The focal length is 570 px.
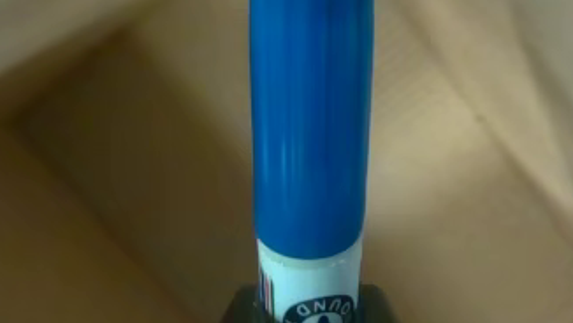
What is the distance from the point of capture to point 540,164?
20.4cm

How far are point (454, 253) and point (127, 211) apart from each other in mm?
125

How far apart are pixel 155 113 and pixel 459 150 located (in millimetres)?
113

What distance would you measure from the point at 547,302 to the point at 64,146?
0.640ft

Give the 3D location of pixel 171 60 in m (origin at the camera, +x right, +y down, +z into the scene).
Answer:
(-0.041, -0.037, 0.205)

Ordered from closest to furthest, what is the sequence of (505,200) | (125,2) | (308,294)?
(308,294), (125,2), (505,200)

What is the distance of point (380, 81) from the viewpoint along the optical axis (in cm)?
20.5

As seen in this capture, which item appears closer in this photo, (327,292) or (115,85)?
(327,292)

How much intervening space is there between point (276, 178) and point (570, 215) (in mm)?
177

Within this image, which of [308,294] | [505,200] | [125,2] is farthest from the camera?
[505,200]

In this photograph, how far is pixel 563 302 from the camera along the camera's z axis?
0.226 metres

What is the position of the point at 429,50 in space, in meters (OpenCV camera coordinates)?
(0.052, -0.040, 0.201)

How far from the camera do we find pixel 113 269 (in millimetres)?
209

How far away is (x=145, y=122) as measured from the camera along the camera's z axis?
0.693 feet

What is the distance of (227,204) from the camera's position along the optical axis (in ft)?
0.716

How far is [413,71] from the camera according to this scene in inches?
8.03

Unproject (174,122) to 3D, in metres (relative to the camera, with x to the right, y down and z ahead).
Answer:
(-0.041, -0.015, 0.211)

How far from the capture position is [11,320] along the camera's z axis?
0.146m

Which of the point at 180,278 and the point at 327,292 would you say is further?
the point at 180,278

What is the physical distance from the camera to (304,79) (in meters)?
0.069

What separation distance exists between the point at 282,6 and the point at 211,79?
0.143m

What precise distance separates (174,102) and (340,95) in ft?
0.485

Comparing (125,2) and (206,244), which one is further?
(206,244)
